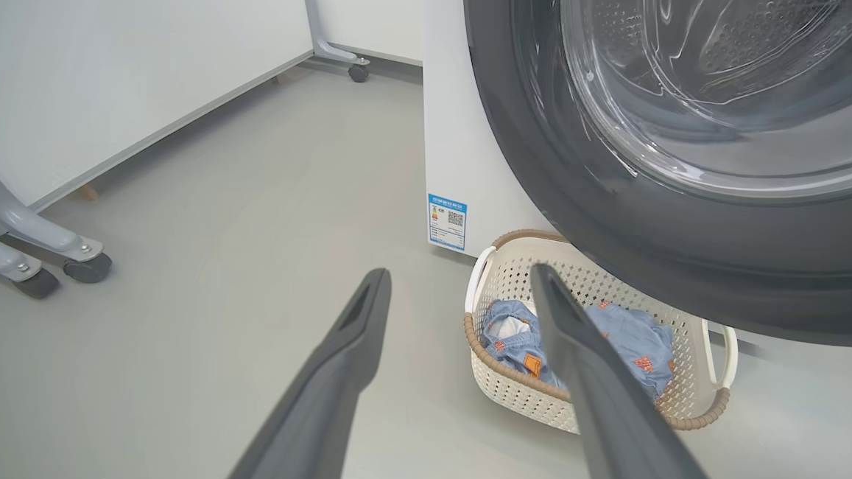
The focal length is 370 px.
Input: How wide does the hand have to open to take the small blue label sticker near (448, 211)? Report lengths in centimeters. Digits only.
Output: 6.1
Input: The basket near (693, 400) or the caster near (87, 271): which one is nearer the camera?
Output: basket
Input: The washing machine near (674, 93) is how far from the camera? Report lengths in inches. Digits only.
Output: 15.1
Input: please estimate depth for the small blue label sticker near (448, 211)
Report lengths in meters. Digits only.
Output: 0.571
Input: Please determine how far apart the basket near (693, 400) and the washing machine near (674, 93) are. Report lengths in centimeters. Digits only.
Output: 32.6
